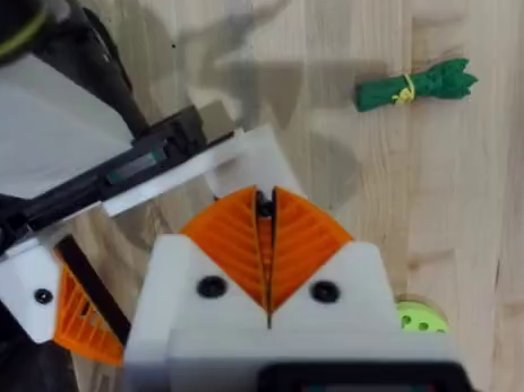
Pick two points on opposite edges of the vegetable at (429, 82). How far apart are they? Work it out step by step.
Actual size ≈ 9.8 cm
Edge pixels: (355, 92), (474, 76)
Apparent size = √((474 − 355)² + (92 − 76)²) = 120 px
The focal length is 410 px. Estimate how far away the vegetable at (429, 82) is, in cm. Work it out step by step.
Depth = focal length × actual size ÷ apparent size = 410 × 9.8 ÷ 120 = 33.5 cm
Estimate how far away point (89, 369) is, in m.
0.450
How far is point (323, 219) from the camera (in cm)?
16.1
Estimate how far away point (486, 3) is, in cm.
35.4
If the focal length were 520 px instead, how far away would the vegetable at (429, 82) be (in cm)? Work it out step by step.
Depth = focal length × actual size ÷ apparent size = 520 × 9.8 ÷ 120 = 42.5 cm
